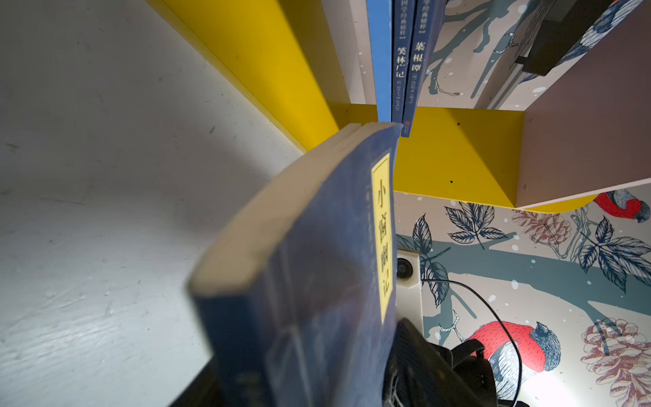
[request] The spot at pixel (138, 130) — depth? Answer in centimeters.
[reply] 14.3 centimeters
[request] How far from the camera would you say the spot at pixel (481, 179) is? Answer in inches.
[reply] 19.5 inches
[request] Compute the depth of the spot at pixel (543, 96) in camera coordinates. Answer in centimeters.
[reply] 42.9 centimeters
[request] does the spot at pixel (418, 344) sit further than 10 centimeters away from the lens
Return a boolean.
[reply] false
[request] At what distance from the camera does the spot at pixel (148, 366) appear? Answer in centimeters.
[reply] 17.1 centimeters
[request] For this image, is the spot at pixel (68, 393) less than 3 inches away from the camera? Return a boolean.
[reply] false
